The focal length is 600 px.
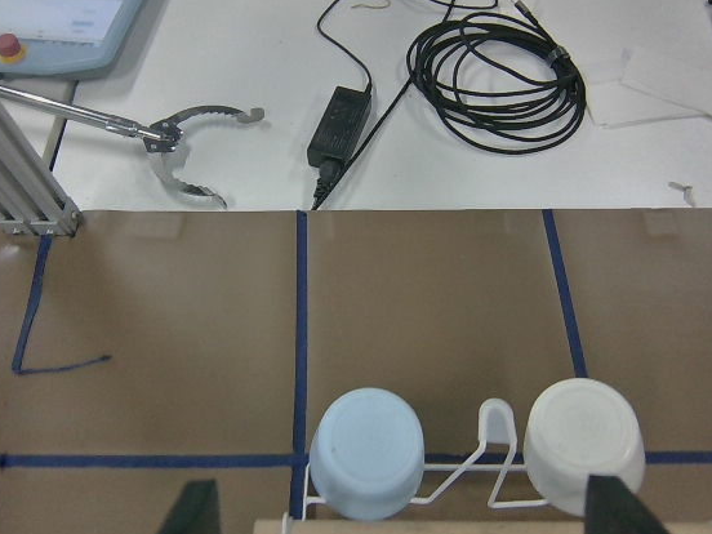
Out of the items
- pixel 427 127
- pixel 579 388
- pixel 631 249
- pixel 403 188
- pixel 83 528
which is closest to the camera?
pixel 579 388

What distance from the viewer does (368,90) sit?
741mm

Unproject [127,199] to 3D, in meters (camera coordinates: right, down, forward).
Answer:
(-0.259, -0.077, 0.681)

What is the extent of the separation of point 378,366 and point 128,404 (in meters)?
0.210

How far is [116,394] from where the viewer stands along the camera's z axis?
497 millimetres

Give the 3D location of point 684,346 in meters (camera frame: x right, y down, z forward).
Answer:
(0.284, 0.069, 0.518)

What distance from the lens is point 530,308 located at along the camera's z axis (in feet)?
1.759

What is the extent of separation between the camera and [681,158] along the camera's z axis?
2.336 ft

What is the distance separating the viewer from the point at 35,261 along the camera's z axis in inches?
21.91

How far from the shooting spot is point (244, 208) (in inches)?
26.56

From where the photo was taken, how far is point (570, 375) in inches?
19.93

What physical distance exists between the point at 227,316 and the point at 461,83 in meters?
0.440

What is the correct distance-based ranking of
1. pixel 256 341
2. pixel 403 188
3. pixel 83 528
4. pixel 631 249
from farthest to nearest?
pixel 403 188 → pixel 631 249 → pixel 256 341 → pixel 83 528

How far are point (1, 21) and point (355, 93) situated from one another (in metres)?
0.480

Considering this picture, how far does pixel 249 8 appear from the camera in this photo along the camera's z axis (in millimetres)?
841

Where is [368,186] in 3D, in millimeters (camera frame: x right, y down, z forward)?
(14, -93, 693)

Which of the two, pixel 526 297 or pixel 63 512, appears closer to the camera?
pixel 63 512

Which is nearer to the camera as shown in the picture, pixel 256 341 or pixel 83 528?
pixel 83 528

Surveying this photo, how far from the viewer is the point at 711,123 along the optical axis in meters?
0.739

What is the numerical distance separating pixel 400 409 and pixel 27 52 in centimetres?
69.7

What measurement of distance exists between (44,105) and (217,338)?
40.1 cm

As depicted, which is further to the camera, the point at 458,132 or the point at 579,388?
the point at 458,132

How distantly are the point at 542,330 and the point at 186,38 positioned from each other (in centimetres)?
60.6
